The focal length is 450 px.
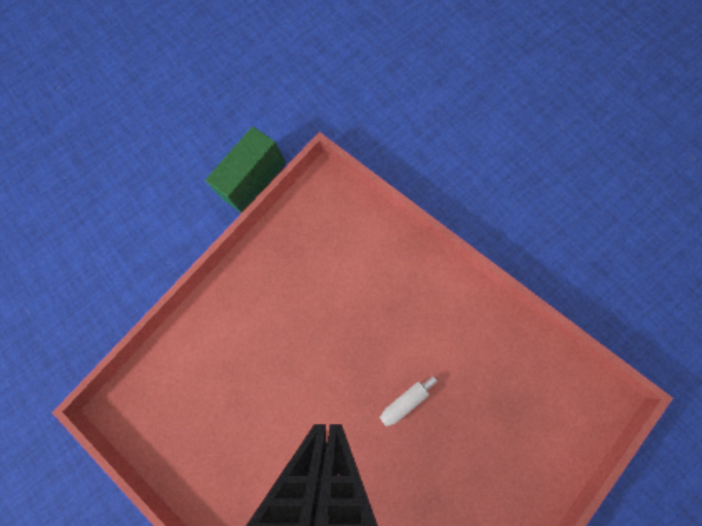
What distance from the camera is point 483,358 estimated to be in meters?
0.325

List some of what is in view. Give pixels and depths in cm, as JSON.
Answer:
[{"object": "block", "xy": [246, 169], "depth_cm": 34.2}, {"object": "plug", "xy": [406, 401], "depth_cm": 31.1}, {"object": "tray", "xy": [345, 348], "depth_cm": 33.6}]

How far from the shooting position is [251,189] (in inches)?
14.14

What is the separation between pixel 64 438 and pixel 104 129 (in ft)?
0.835

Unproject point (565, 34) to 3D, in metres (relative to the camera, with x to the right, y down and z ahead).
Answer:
(0.188, -0.200, 0.391)

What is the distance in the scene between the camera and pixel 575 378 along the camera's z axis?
1.037ft

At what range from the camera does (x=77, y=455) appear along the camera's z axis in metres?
0.336

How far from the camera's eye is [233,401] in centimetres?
33.3

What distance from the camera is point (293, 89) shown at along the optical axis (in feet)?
1.312

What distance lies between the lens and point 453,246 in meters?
0.338

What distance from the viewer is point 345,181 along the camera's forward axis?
0.370m

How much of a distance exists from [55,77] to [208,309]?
0.887 ft

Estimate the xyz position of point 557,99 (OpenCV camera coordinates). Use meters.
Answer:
(0.173, -0.137, 0.376)
